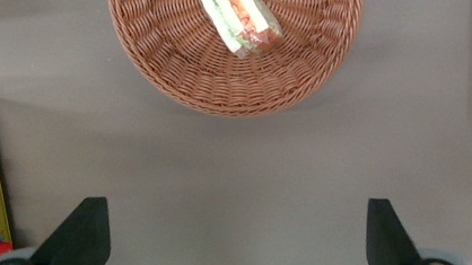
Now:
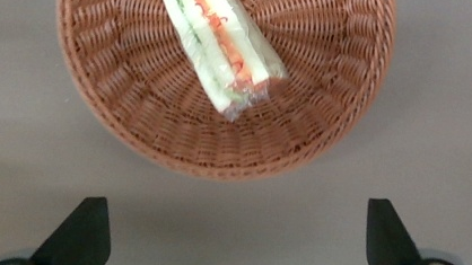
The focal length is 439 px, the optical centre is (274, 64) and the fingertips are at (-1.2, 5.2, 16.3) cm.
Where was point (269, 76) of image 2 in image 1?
[269, 27]
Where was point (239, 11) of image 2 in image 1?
out of view
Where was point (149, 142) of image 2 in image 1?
[176, 87]
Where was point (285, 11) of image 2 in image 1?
out of view
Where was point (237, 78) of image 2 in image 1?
[245, 28]
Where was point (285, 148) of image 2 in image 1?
[281, 91]
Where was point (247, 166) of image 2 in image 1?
[252, 105]
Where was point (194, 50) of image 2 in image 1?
[213, 10]
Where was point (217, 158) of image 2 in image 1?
[229, 100]
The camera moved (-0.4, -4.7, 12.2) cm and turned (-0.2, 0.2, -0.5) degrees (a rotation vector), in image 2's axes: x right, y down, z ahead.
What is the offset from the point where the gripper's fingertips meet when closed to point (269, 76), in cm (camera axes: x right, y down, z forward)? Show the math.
Same point in image 1: (269, 27)
Lens distortion: small
With the camera's turn undone = (269, 27) rotated by (0.2, -0.2, 0.5) degrees = (268, 25)
Disparity in y = 25 − 76 = -51 px
Pixels from centre = 25 − 64 = -39 px
Depth = (focal length × move down − pixels from centre × move ahead) ÷ disparity = (439 × (-4.7) − (-39) × 12.2) ÷ (-51) = (-2063.3 − (-475.8)) ÷ (-51) = -1587.5 ÷ (-51) = 31.1 cm
Right of the camera = (x − centre x) × depth ÷ focal length = (269 − 274) × 31.1 ÷ 439 = -0.4 cm
Down from the camera = (y − centre y) × depth ÷ focal length = (76 − 64) × 31.1 ÷ 439 = 0.9 cm
From the fingertips = (right, down, depth) − fingertips = (-0.4, 0.9, 31.1) − (-1.2, 5.2, 16.3) = (0.8, -4.3, 14.8) cm
Is that point where the fingertips would close? no
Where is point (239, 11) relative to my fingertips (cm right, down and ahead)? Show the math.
Same point in image 1: out of view, so can't triangulate
Depth by eye ≈ 34.5 cm
Right of the camera = (x − centre x) × depth ÷ focal length = (239 − 274) × 34.5 ÷ 439 = -2.8 cm
Down from the camera = (y − centre y) × depth ÷ focal length = (11 − 64) × 34.5 ÷ 439 = -4.2 cm
From the fingertips = (right, down, depth) − fingertips = (-2.8, -4.2, 34.5) − (-1.2, 5.2, 16.3) = (-1.6, -9.4, 18.2) cm
Is that point where the fingertips would close? no
